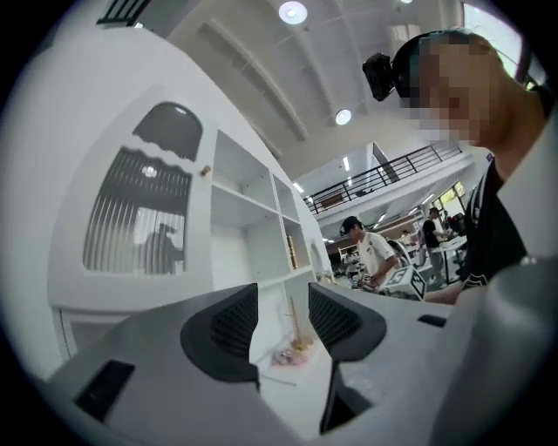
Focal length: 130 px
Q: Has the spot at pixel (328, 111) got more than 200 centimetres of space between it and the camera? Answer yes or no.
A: Yes
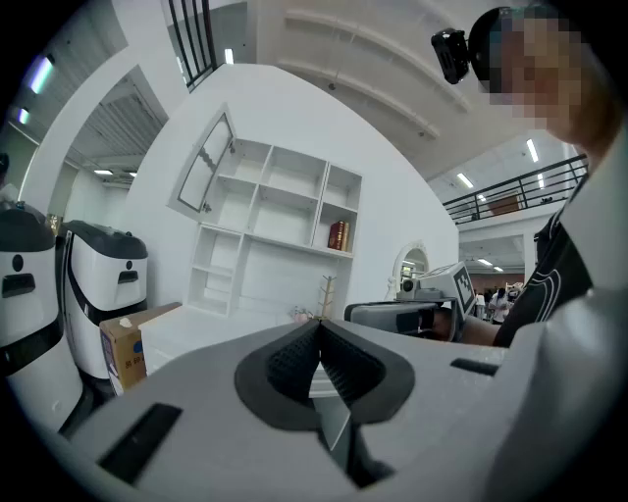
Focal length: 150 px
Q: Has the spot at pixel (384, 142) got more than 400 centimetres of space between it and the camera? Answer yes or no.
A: No
